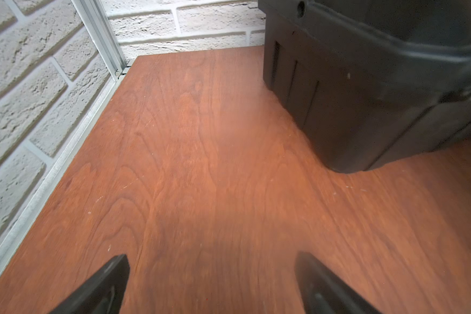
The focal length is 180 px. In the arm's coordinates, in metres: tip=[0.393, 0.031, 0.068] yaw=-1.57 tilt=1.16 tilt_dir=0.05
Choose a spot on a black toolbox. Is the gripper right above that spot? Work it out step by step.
Black toolbox: pixel (370, 57)
Spot straight below the gripper: (222, 278)
Offset right in the picture ~ 0.096 m
Offset up in the picture ~ 0.084 m
Picture right, in the arm's axes = (cos(yaw), sin(yaw)) = (cos(-1.57), sin(-1.57)) = (0.001, -1.000)
Picture up, in the arm's axes = (-sin(yaw), cos(yaw)) = (1.000, 0.001)
Move = offset right * picture right + offset up * picture up = 0.096 * (0.001, -1.000) + 0.084 * (1.000, 0.001) = (0.084, -0.096) m
Goal = tip + move = (0.393, 0.031) + (0.084, -0.096) = (0.477, -0.065) m
Distance to move = sqrt(0.084**2 + (-0.096)**2) = 0.128 m
Lined up (within 0.02 m)? 0.128 >= 0.02, so no
